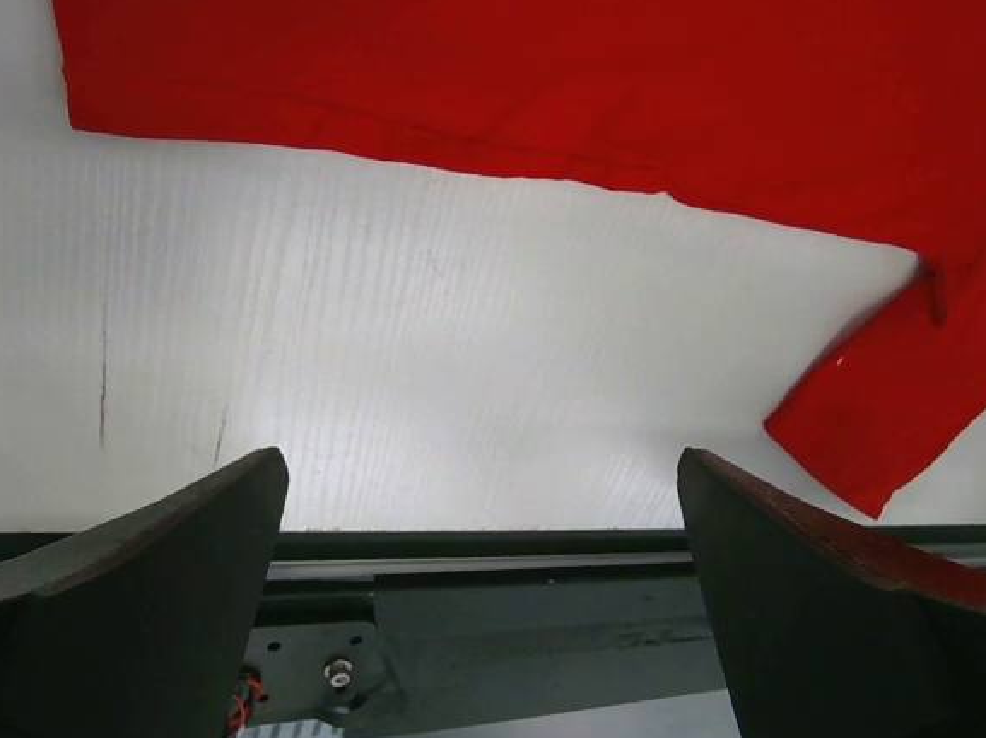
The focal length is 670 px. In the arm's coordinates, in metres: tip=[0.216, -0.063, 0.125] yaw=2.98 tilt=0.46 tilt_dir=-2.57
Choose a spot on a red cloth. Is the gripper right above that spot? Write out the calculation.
Red cloth: at (836, 98)
Going straight down, the gripper lands at: (371, 264)
Error right in the picture ≈ 0.182 m
Error up in the picture ≈ 0.047 m
Picture right, in the arm's axes = (cos(yaw), sin(yaw)) = (cos(2.98), sin(2.98)) = (-0.987, 0.161)
Picture up, in the arm's axes = (-sin(yaw), cos(yaw)) = (-0.161, -0.987)
Move = error right × picture right + error up × picture up = 0.182 × (-0.987, 0.161) + 0.047 × (-0.161, -0.987) = (-0.187, -0.017) m
Target = tip + move = (0.216, -0.063) + (-0.187, -0.017) = (0.029, -0.080) m
Distance to move = √((-0.187)² + (-0.017)²) = 0.188 m
Lined up (within 0.02 m)? 0.188 ≥ 0.02, so no
